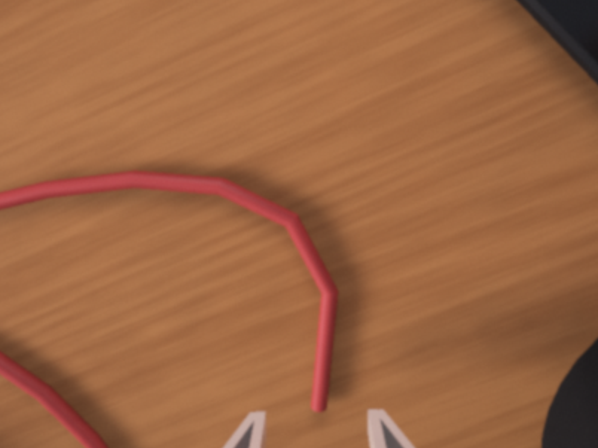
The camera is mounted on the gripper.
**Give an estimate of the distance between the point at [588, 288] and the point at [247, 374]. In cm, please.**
11.3 centimetres.

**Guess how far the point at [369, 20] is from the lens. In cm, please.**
14.9 centimetres.

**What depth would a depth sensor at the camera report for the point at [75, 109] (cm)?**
16.1 centimetres.

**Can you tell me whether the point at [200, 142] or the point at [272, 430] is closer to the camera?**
The point at [200, 142].

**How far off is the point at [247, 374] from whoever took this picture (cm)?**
18.3 centimetres.

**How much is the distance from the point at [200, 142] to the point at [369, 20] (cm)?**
6.2 centimetres.

